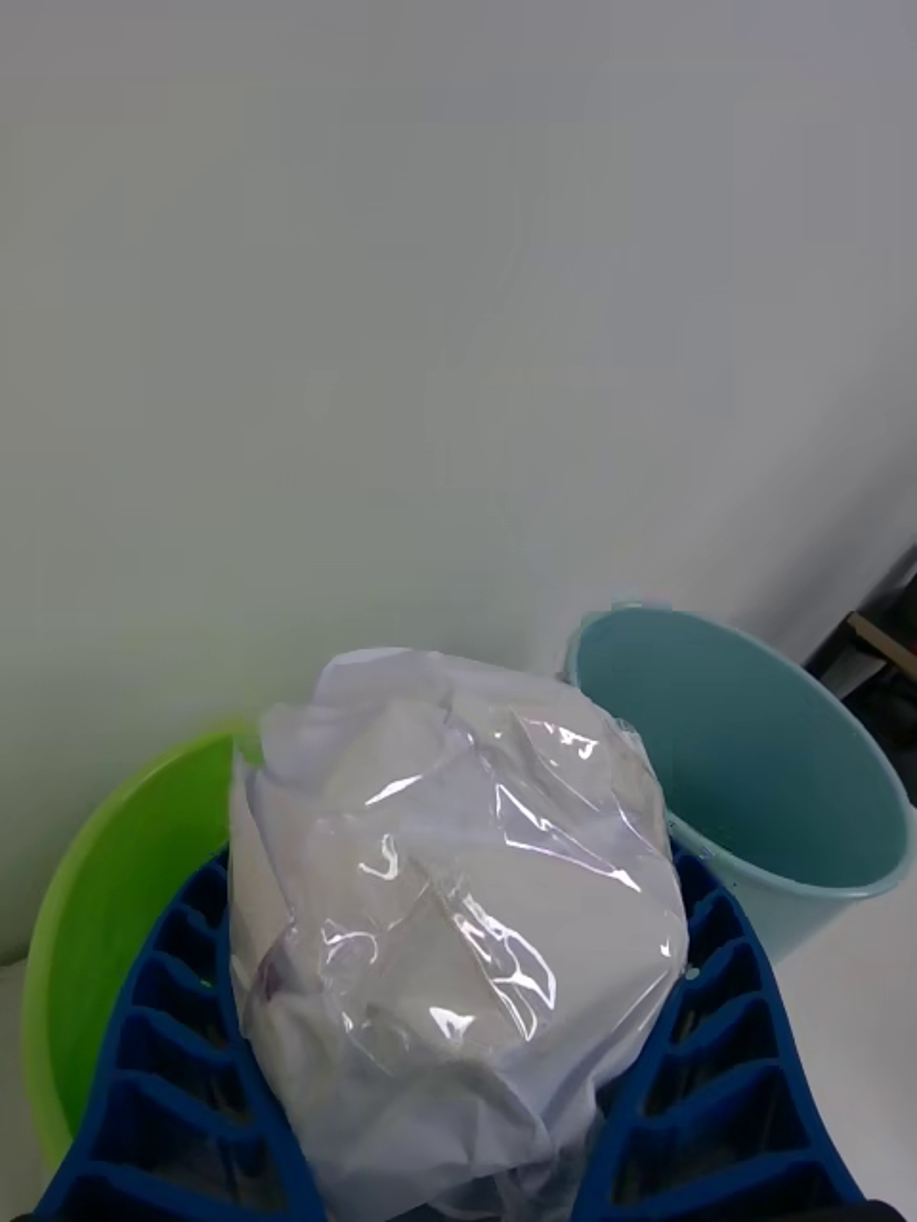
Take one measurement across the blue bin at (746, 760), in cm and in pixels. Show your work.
Physical size: about 16.1 cm
Edge pixels: (630, 606), (861, 899)
Size in the image = sqrt((861 - 630)^2 + (899 - 606)^2) = 373 px
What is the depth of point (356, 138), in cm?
21.8
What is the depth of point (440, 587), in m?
0.403
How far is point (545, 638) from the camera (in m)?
0.531
